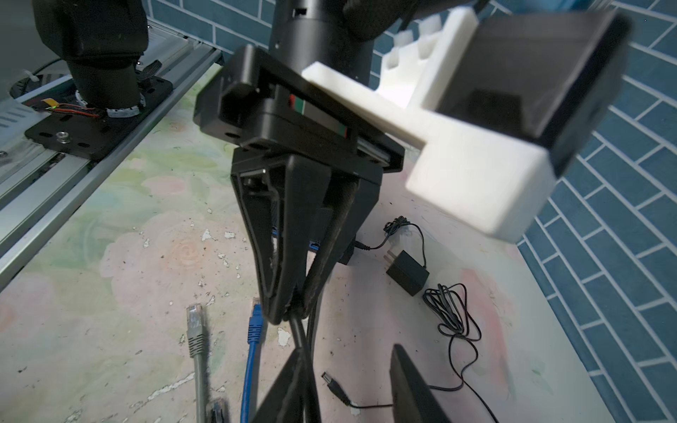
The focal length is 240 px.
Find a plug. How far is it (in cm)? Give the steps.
Position in the image: (405, 270)
Edges: (386, 253), (423, 286)
Span in pixels = sqrt((423 - 386)**2 + (286 - 253)**2) = 50 px
Actual span ~ 7.1 cm
Depth = focal length * actual span / span in pixels = 240 * 7.1 / 50 = 34.1 cm
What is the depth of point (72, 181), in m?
0.27
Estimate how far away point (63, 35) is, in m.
0.24
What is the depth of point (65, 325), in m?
0.19
